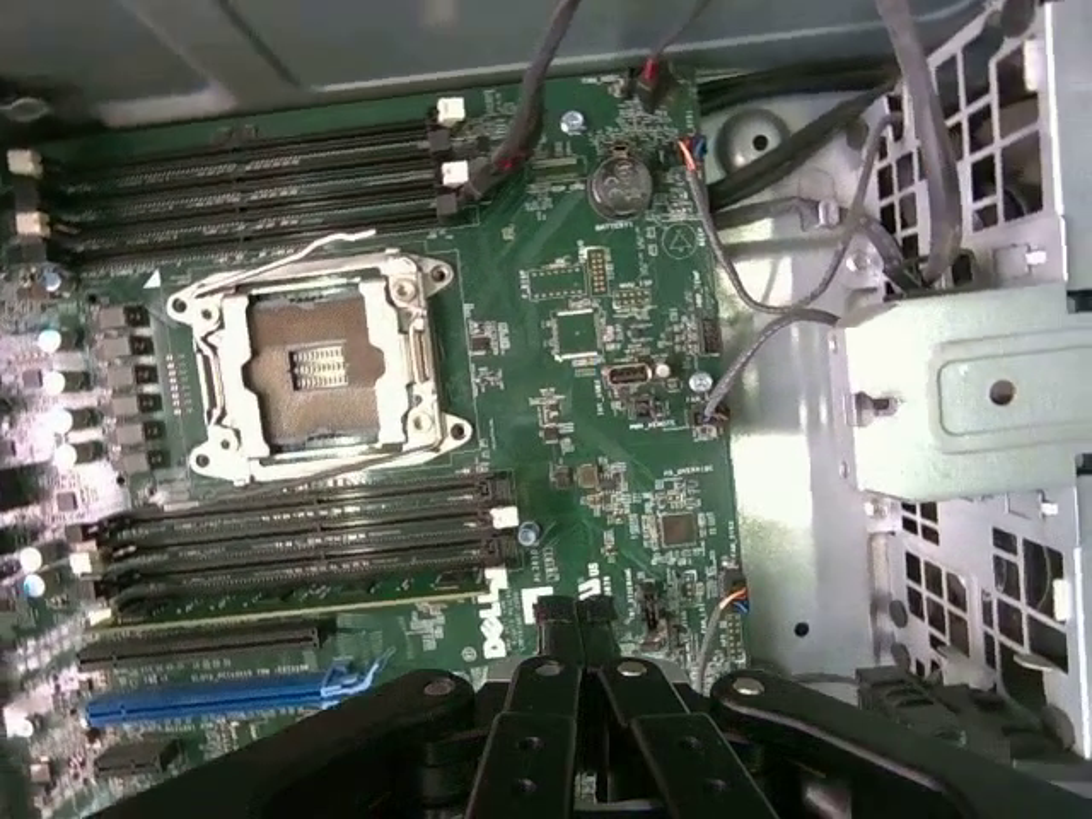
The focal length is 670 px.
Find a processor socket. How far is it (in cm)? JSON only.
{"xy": [316, 359], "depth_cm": 23.9}
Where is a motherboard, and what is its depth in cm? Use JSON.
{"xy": [335, 410], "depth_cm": 23.9}
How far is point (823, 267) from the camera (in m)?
0.251
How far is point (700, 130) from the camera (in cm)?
23.5
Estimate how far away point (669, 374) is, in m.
0.239
